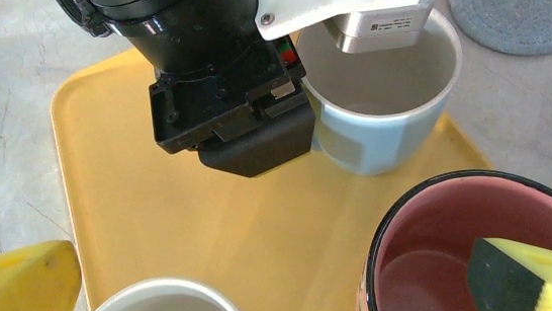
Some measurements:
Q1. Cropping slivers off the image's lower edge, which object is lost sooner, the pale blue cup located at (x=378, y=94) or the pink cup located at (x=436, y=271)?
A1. the pink cup

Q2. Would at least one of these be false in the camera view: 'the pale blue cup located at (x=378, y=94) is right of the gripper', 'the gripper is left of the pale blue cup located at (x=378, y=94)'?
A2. no

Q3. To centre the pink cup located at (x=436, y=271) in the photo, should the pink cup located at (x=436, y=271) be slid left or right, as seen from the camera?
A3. left

